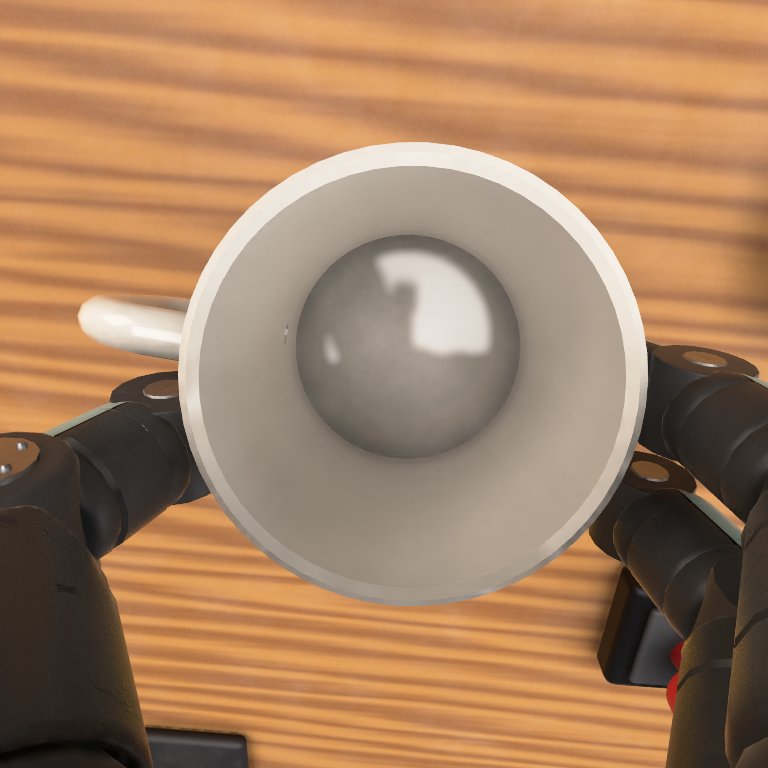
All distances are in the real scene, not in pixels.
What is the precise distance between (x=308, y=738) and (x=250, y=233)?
1.750 ft

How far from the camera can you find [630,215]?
0.299 m

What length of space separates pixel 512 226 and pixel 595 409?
0.145ft

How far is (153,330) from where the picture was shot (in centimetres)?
11.3

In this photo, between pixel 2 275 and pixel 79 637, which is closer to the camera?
pixel 79 637

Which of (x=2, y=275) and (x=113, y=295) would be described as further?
(x=2, y=275)

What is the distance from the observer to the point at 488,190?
4.04 inches

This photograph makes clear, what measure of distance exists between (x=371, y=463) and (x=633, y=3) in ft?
0.853

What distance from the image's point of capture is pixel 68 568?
0.073m

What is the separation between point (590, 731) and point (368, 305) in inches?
18.87

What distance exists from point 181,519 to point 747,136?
431 mm

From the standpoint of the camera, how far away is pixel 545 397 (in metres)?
0.149

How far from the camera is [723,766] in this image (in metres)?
0.069

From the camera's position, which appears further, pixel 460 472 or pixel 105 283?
pixel 105 283

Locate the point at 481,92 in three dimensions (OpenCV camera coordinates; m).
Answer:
(0.051, -0.152, 0.278)

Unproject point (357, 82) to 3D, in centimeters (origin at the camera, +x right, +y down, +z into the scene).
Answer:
(-1.4, -15.8, 27.9)

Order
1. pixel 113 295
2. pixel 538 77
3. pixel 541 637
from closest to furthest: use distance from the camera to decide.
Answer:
1. pixel 113 295
2. pixel 538 77
3. pixel 541 637

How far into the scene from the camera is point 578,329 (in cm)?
12.3

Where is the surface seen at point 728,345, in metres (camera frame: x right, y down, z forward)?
(0.211, -0.024, 0.326)

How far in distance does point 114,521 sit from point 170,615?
0.398 metres

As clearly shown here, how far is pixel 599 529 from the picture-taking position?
13.6 cm

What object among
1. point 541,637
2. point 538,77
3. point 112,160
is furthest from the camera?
point 541,637

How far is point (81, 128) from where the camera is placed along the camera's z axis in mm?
295
